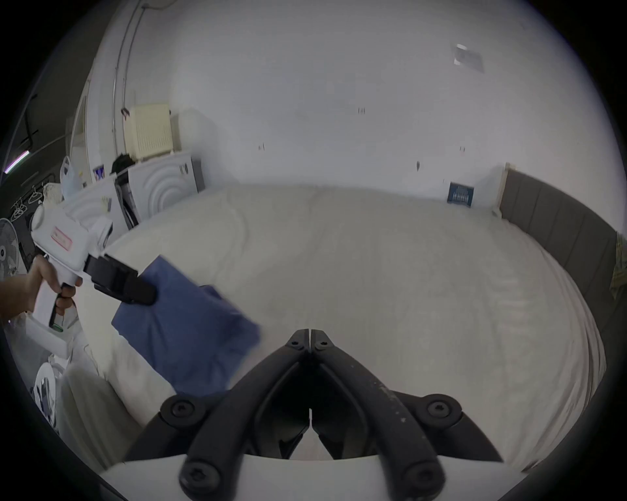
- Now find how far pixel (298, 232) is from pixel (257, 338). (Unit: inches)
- Approx. 13.3 in.
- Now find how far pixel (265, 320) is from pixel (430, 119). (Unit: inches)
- Approx. 46.5 in.
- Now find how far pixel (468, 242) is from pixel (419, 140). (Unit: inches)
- Approx. 26.6 in.
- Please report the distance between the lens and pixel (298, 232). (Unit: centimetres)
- Approx. 53.2 cm.
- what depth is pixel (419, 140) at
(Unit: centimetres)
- Approx. 79.5 cm.
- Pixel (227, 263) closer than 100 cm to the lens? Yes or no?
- Yes.
